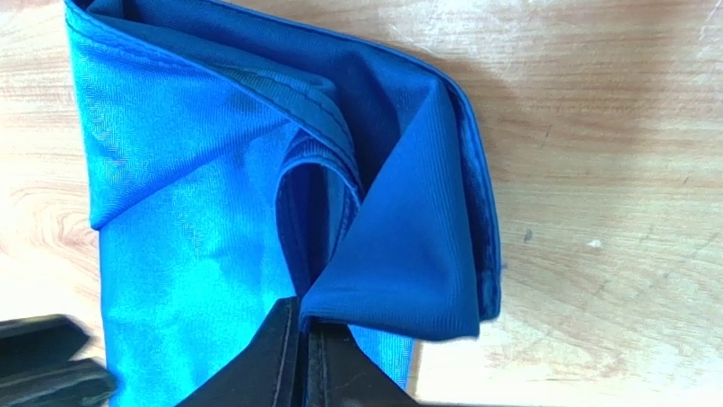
**Question:** what is distance of the surface at (308, 49) to the camera
Give it in mm.
**Answer:** 139

**Question:** Range to the surface at (91, 138) (mm)?
**Answer:** 166

**Question:** What distance separates the surface at (562, 127) from the camera (mm)?
**Answer:** 127

**Question:** Which is closer to where the photo was taken from, the surface at (683, 150) or the surface at (100, 23)?
**Answer:** surface at (683, 150)

**Question:** Compute the depth of the surface at (461, 84) in camera coordinates. Give it in mm.
**Answer:** 132

**Question:** Can you tell how far the surface at (687, 335) is from the camera (mm)?
**Answer:** 134

**Question:** How much distance lies between the surface at (461, 84) and the surface at (91, 138), point to point (mm)?
**Answer:** 107

